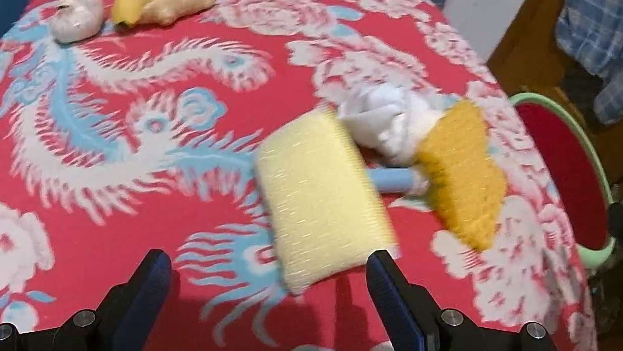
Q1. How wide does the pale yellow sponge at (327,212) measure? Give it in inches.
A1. 2.0 inches.

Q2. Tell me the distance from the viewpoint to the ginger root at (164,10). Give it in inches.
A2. 9.3 inches.

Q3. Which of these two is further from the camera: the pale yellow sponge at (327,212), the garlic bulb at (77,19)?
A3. The garlic bulb.

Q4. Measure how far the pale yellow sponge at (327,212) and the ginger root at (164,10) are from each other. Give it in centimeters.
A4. 22.0 centimeters.

